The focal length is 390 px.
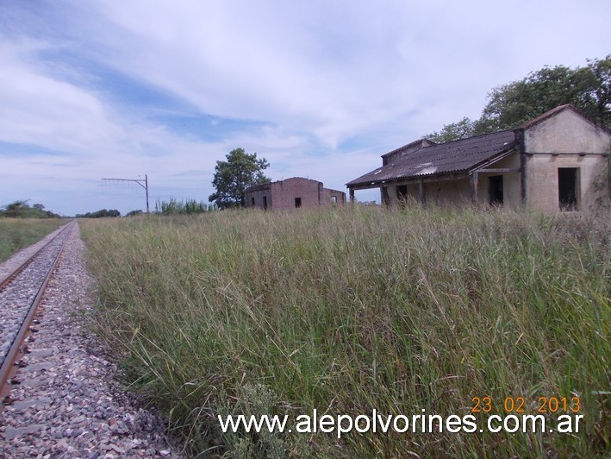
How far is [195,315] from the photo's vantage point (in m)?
3.90

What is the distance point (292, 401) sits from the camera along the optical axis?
2.70 meters

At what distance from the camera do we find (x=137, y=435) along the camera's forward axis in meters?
3.04

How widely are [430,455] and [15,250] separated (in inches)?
947

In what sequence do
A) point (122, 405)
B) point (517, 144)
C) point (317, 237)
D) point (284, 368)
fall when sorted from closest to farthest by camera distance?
point (284, 368) < point (122, 405) < point (317, 237) < point (517, 144)

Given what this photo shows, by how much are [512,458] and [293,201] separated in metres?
36.1

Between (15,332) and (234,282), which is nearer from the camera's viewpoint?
(234,282)

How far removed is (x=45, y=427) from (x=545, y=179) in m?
17.5

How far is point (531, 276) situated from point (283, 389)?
2163 mm

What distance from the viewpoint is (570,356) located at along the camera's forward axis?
208 centimetres

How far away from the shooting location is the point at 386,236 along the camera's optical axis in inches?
187

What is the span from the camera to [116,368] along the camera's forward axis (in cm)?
423

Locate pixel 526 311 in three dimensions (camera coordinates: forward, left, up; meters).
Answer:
(2.62, -1.49, -0.55)

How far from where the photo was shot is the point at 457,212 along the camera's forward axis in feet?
27.4

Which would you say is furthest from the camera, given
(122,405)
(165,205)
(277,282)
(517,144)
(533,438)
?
(165,205)

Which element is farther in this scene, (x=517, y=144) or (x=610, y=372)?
(x=517, y=144)

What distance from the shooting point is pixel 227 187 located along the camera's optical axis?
63.7 meters

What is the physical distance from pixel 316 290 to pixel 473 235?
81.5 inches

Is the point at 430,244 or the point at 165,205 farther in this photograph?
the point at 165,205

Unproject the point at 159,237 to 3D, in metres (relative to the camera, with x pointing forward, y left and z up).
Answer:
(9.09, 3.40, -0.19)

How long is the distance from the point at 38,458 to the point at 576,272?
413cm

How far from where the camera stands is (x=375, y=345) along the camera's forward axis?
2876 mm

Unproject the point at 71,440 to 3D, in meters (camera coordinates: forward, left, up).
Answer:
(2.97, 1.79, -1.61)
